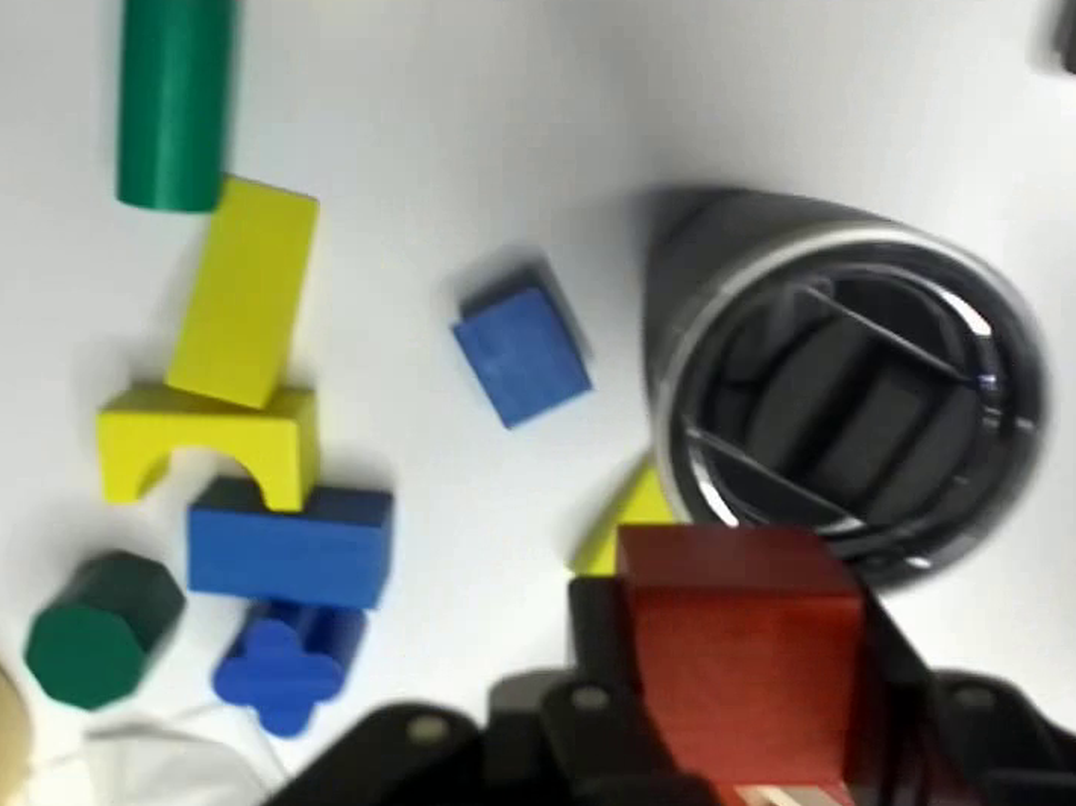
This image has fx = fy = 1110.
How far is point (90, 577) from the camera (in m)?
0.364
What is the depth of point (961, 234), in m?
0.327
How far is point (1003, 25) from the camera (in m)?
0.306
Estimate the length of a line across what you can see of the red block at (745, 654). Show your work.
Physical size ≈ 3.8 cm
Endpoints: (739, 786), (751, 530)
Size in the image = √((751 - 739)² + (786 - 530)²) = 256 px
